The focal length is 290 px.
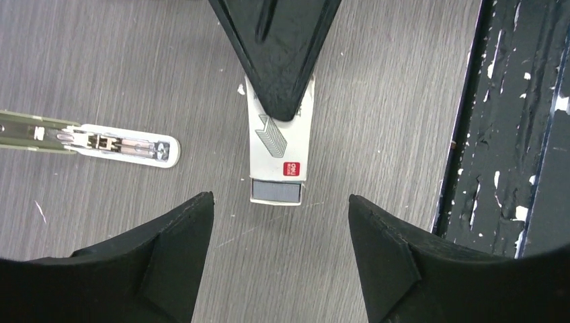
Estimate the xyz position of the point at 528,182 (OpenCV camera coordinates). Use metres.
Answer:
(0.202, 0.015, 0.238)

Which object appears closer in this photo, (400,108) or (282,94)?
(282,94)

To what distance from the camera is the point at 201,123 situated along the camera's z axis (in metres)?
0.27

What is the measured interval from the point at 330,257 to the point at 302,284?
3.5 cm

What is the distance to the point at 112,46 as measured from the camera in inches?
11.24

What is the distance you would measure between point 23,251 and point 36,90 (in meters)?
0.17

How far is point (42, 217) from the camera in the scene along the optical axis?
293mm

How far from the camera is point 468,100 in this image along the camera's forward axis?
0.816ft

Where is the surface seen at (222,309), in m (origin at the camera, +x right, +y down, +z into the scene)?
(-0.058, 0.136, 0.269)

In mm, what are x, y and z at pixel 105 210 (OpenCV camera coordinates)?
(-178, 47, 285)

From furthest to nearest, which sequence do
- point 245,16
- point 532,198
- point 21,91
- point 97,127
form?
point 21,91
point 97,127
point 532,198
point 245,16

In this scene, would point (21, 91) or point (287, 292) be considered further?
point (21, 91)

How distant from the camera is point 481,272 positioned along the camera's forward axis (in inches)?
1.94

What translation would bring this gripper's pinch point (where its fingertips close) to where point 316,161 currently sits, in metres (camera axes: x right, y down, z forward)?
(0.031, -0.019, 0.111)

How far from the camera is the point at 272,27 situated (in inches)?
4.39

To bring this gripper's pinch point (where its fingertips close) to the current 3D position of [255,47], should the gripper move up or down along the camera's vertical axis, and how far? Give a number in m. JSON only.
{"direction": "up", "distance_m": 0.064}

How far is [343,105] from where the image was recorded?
25.8cm

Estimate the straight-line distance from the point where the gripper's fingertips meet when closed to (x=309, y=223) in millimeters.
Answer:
119

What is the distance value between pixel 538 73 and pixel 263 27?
25.5cm

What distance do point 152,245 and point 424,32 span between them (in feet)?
0.88

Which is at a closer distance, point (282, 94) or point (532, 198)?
point (282, 94)

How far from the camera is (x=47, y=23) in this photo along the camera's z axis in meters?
0.29

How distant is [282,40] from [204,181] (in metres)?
0.19

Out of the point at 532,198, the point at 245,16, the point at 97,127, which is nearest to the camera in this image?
the point at 245,16

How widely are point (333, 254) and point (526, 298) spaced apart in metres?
0.22

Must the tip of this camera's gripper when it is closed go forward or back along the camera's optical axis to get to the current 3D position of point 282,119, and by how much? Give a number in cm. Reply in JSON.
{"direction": "back", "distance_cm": 2.0}

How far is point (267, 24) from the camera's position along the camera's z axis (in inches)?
4.38
